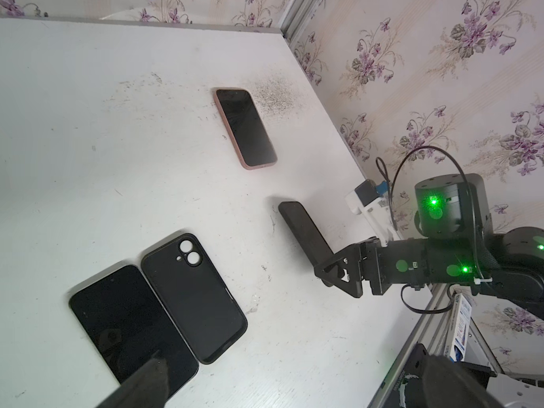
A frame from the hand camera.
If depth is the z coordinate along the optical axis, pointing away from the lens, is the depth of the phone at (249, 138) higher than that of the black rectangle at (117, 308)?
yes
After a vertical flip (top swapped with bottom), which half of the image would the black rectangle be in, right or left?
left
Suppose the frame gets spun around a half turn. Would the black rectangle then be to the left or right of the phone?
right
Suppose we store range-from-camera for the phone and the black rectangle. Which gets the maximum of the two ranges, the phone or the black rectangle?
the phone
In the camera image, does the phone fail to be on the gripper's right?
yes
